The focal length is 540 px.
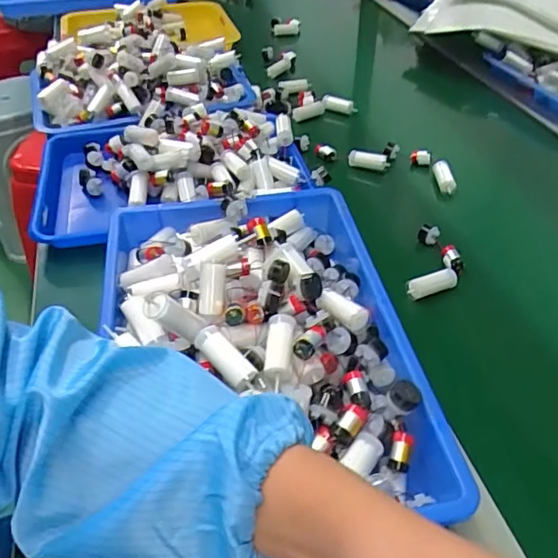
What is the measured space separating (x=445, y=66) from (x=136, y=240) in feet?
2.632

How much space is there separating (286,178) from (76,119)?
34.8cm

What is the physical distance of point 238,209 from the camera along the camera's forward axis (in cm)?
51.4

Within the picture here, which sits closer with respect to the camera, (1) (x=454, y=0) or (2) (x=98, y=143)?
(2) (x=98, y=143)

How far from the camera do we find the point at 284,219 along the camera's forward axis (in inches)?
22.22

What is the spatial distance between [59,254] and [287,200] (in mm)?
269

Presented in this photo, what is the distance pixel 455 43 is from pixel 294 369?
2.936 feet

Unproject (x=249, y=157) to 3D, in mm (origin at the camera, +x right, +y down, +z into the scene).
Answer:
(-38, -154, 683)

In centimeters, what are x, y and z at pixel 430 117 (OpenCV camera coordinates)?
(32.5, -34.5, 115.7)

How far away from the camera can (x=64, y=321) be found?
33.0cm

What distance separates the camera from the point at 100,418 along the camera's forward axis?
0.958 ft

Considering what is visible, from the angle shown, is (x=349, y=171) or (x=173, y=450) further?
(x=349, y=171)

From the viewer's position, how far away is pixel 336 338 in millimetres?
428

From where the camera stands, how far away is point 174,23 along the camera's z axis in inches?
44.93

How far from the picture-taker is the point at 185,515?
0.274 m

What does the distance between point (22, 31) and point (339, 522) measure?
8.215 ft

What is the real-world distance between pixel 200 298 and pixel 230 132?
1.126 feet

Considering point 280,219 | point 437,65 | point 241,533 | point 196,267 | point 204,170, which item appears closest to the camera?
point 241,533

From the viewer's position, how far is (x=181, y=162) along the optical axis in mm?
645

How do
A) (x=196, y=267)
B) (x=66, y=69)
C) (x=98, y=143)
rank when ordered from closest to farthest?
(x=196, y=267), (x=98, y=143), (x=66, y=69)

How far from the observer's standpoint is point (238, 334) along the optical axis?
0.417m

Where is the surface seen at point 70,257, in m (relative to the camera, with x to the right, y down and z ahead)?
(-0.238, -0.024, 0.616)
